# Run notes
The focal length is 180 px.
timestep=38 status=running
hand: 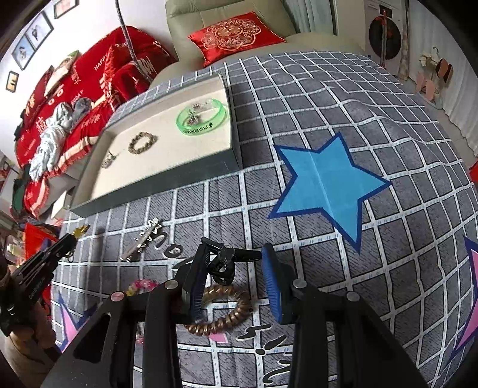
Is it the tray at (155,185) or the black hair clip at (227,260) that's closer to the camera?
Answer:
The black hair clip, I think.
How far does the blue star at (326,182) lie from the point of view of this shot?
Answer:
161 millimeters.
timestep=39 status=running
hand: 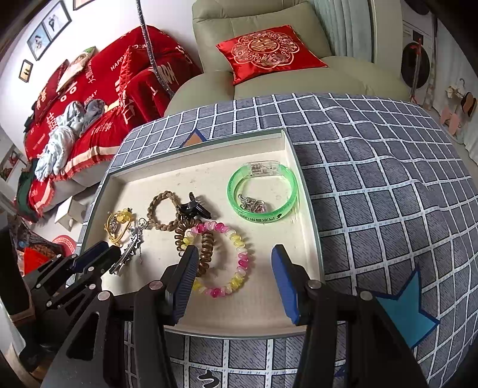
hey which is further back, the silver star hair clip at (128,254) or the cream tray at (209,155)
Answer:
The farther one is the cream tray.
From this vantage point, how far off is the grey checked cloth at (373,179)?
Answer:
Its depth is about 172 millimeters.
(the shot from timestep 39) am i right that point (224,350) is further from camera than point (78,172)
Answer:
no
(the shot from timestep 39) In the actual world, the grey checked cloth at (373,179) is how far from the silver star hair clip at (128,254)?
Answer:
It's about 312 millimeters.
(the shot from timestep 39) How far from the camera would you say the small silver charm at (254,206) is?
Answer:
The small silver charm at (254,206) sits about 186 millimeters away.
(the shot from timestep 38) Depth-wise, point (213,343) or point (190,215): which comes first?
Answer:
Point (213,343).
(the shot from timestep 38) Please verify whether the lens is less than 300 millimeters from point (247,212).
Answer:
yes
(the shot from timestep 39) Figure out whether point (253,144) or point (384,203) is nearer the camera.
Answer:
Point (384,203) is nearer.
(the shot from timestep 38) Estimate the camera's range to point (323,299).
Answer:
Depth: 61 millimeters.
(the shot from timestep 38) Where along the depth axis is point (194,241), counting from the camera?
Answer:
Depth: 170 millimeters.
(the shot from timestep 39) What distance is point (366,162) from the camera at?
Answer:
The depth is 186 millimeters.
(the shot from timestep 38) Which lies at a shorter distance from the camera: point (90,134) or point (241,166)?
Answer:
Pretty sure it's point (241,166).
